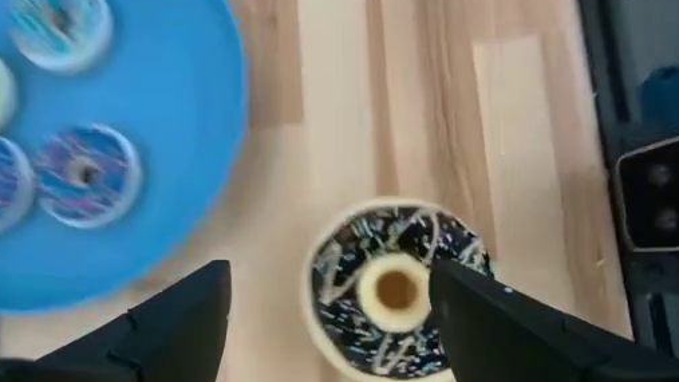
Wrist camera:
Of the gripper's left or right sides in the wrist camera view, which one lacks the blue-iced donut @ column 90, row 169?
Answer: right
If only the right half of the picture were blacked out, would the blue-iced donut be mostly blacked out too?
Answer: no
